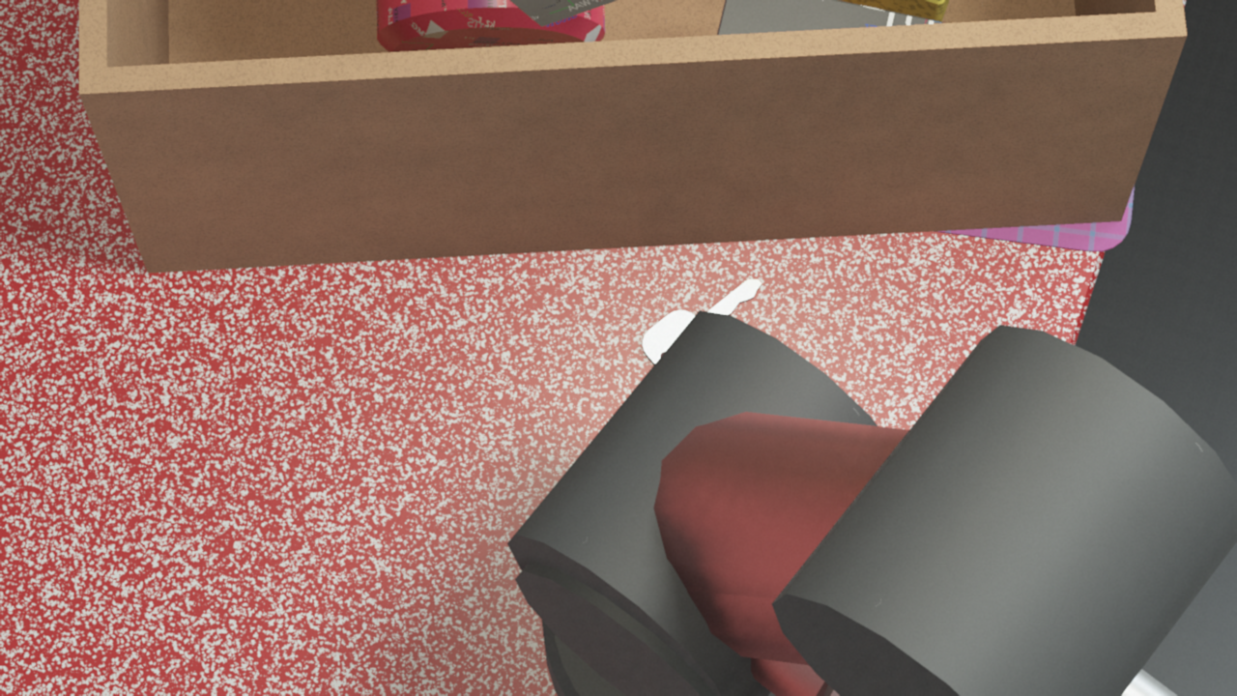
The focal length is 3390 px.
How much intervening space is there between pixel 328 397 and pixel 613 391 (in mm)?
110

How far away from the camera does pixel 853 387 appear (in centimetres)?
130.2

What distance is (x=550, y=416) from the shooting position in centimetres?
129.9

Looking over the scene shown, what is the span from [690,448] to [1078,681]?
21.4 centimetres

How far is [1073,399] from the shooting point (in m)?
0.93

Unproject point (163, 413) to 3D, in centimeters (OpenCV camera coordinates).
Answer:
(-17.4, 2.5, 130.0)

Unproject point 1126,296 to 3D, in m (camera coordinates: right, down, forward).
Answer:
(0.327, -0.033, 2.181)

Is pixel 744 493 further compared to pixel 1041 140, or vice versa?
pixel 1041 140

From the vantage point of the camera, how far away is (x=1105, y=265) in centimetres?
218.9

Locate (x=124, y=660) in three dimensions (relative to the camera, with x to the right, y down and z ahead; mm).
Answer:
(-185, 117, 1267)

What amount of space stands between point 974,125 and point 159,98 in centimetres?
29.3

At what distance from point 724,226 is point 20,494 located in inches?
11.32

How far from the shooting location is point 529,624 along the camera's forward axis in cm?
127.1

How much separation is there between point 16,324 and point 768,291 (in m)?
0.29

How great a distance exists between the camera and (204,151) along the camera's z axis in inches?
47.65

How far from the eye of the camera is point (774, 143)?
1.23 metres

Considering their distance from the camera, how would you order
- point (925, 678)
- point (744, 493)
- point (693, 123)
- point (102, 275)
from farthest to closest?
point (102, 275), point (693, 123), point (744, 493), point (925, 678)

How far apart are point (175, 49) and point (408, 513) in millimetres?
215

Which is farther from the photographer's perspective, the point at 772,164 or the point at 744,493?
the point at 772,164

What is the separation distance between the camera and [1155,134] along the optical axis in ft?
7.28

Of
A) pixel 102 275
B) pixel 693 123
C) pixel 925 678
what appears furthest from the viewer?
pixel 102 275

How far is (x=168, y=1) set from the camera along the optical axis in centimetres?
135.5
